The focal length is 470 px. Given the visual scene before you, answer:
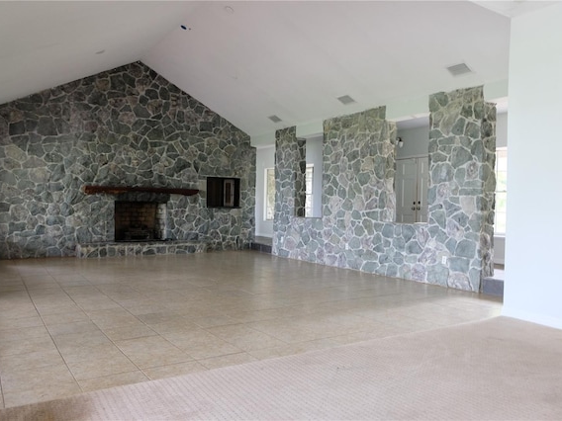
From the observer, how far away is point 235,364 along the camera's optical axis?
3.28 metres

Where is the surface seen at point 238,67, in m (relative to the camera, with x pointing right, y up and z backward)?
(-0.77, 2.64, -8.61)

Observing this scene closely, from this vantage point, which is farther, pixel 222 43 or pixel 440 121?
pixel 222 43

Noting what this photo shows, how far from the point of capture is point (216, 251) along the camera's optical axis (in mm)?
10820

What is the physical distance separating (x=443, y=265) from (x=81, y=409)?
5.50 metres

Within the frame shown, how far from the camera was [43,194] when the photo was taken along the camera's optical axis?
922 centimetres

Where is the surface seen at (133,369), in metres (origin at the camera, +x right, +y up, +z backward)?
(-1.00, -1.08, -3.18)

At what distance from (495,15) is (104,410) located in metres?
5.28

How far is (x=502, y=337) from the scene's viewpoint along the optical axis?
3751 mm

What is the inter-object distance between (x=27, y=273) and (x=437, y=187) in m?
6.37

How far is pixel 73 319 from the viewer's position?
4496 mm

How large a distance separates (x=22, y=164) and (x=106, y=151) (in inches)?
61.7

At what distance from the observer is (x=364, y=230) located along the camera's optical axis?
8098 mm

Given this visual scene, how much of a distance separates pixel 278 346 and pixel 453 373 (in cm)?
135

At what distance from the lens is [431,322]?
4.55 meters

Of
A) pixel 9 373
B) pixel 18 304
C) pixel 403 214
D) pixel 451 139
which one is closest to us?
pixel 9 373

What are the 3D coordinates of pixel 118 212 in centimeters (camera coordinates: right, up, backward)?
(-365, -6, -1053)

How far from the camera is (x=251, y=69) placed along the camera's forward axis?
847 centimetres

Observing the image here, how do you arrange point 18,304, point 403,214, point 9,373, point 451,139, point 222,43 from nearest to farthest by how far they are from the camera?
point 9,373 → point 18,304 → point 451,139 → point 222,43 → point 403,214

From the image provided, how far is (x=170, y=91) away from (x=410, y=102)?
565 centimetres

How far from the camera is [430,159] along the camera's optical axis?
22.7ft

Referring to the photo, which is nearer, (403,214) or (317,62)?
(317,62)

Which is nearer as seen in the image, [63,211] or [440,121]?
[440,121]
